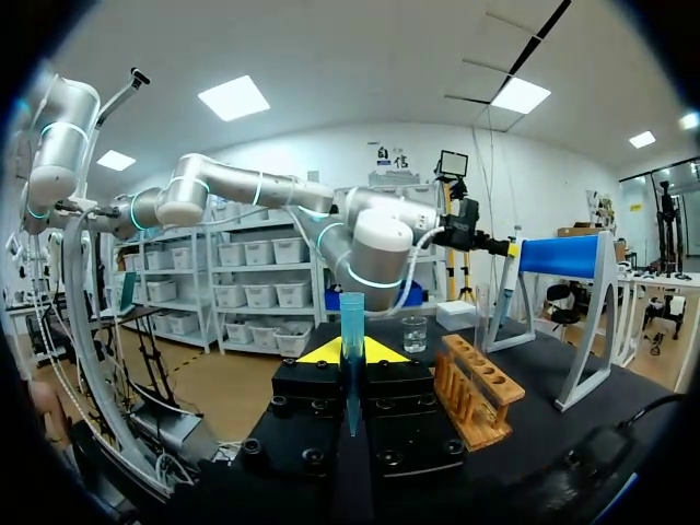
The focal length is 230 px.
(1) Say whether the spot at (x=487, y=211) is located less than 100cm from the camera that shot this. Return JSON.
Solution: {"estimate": false}
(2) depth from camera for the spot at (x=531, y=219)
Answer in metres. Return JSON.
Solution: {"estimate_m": 2.444}
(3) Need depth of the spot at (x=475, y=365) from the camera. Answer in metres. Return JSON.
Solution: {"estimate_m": 0.282}
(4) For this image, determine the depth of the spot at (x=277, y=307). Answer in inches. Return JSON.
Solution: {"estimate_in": 81.8}
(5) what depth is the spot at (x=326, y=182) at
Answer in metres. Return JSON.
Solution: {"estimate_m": 2.546}
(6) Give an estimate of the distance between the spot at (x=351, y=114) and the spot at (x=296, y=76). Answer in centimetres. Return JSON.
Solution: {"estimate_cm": 89.9}
